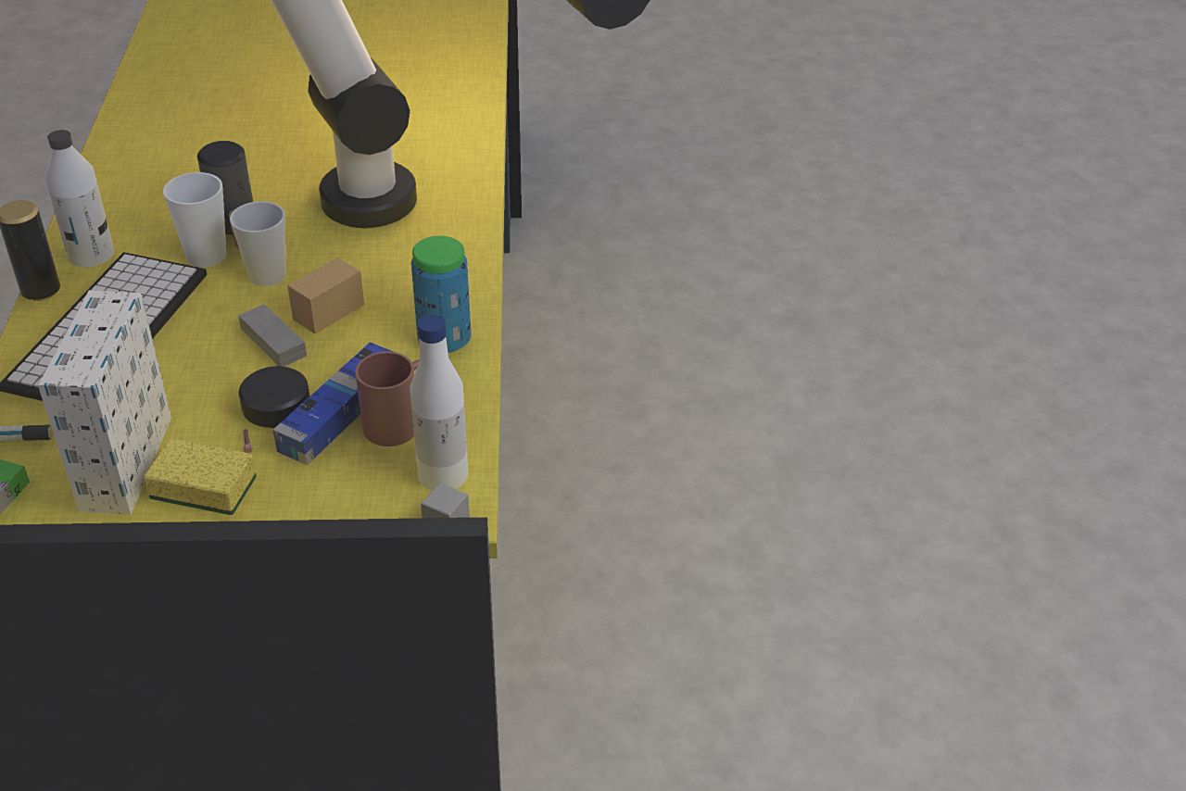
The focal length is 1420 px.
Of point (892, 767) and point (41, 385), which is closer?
point (41, 385)

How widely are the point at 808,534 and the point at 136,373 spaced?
4.893 ft

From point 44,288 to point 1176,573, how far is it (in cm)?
205.8

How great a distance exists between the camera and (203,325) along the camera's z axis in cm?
190.9

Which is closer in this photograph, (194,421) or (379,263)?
(194,421)

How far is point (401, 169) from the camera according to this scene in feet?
7.02

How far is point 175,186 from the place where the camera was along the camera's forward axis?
6.474ft

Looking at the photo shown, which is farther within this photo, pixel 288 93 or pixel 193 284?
pixel 288 93

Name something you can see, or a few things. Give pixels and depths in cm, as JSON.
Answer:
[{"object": "bottle", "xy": [437, 410], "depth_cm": 159.6}]

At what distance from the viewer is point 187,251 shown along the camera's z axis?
6.536 feet

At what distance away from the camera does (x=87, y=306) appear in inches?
63.79

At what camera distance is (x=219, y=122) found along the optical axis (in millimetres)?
2301

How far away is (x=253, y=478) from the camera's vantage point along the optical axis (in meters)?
1.69

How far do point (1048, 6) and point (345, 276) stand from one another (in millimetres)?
3297

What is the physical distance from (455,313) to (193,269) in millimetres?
410

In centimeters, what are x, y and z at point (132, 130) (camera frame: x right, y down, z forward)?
(-73.8, -42.5, 228.0)

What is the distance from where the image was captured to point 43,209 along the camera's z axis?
354.9 cm

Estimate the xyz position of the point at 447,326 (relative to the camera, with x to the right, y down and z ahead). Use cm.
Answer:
(-18.7, -8.9, 183.7)
